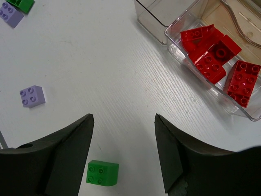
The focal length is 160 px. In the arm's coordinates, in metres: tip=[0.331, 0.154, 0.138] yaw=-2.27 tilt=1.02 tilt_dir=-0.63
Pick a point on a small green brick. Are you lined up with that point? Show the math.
Small green brick: pixel (102, 173)
Where the gripper would land, going straight down: (136, 119)
Gap right in the picture ≈ -0.051 m
Gap up in the picture ≈ -0.084 m
Picture right, in the arm's axes = (cos(yaw), sin(yaw)) = (cos(-2.27), sin(-2.27)) = (-0.644, -0.765)
Picture up, in the arm's axes = (-sin(yaw), cos(yaw)) = (0.765, -0.644)
Move = gap right × picture right + gap up × picture up = -0.051 × (-0.644, -0.765) + (-0.084) × (0.765, -0.644) = (-0.031, 0.093) m
Target = tip + move = (0.331, 0.154) + (-0.031, 0.093) = (0.300, 0.247) m
Length of the move = √((-0.031)² + 0.093²) = 0.098 m
Lined up (within 0.02 m)? 0.098 ≥ 0.02, so no
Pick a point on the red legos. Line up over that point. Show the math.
Red legos: pixel (212, 61)
Where the gripper would land, going straight down: (136, 119)
Gap right in the picture ≈ 0.115 m
Gap up in the picture ≈ 0.084 m
Picture right, in the arm's axes = (cos(yaw), sin(yaw)) = (cos(-2.27), sin(-2.27)) = (-0.644, -0.765)
Picture up, in the arm's axes = (-sin(yaw), cos(yaw)) = (0.765, -0.644)
Move = gap right × picture right + gap up × picture up = 0.115 × (-0.644, -0.765) + 0.084 × (0.765, -0.644) = (-0.010, -0.142) m
Target = tip + move = (0.331, 0.154) + (-0.010, -0.142) = (0.321, 0.012) m
Length of the move = √((-0.010)² + (-0.142)²) = 0.142 m
Lined up before the move (within 0.02 m)? 0.142 ≥ 0.02, so no
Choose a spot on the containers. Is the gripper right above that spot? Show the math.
Containers: pixel (153, 21)
Where the gripper would land, going straight down: (136, 119)
Gap right in the picture ≈ 0.030 m
Gap up in the picture ≈ 0.143 m
Picture right, in the arm's axes = (cos(yaw), sin(yaw)) = (cos(-2.27), sin(-2.27)) = (-0.644, -0.765)
Picture up, in the arm's axes = (-sin(yaw), cos(yaw)) = (0.765, -0.644)
Move = gap right × picture right + gap up × picture up = 0.030 × (-0.644, -0.765) + 0.143 × (0.765, -0.644) = (0.090, -0.115) m
Target = tip + move = (0.331, 0.154) + (0.090, -0.115) = (0.421, 0.039) m
Length of the move = √(0.090² + (-0.115)²) = 0.146 m
Lined up (within 0.02 m)? 0.146 ≥ 0.02, so no
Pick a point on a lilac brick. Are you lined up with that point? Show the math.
Lilac brick: pixel (32, 96)
Where the gripper would land, going straight down: (136, 119)
Gap right in the picture ≈ -0.183 m
Gap up in the picture ≈ 0.038 m
Picture right, in the arm's axes = (cos(yaw), sin(yaw)) = (cos(-2.27), sin(-2.27)) = (-0.644, -0.765)
Picture up, in the arm's axes = (-sin(yaw), cos(yaw)) = (0.765, -0.644)
Move = gap right × picture right + gap up × picture up = -0.183 × (-0.644, -0.765) + 0.038 × (0.765, -0.644) = (0.147, 0.116) m
Target = tip + move = (0.331, 0.154) + (0.147, 0.116) = (0.478, 0.270) m
Length of the move = √(0.147² + 0.116²) = 0.187 m
Lined up (within 0.02 m)? 0.187 ≥ 0.02, so no
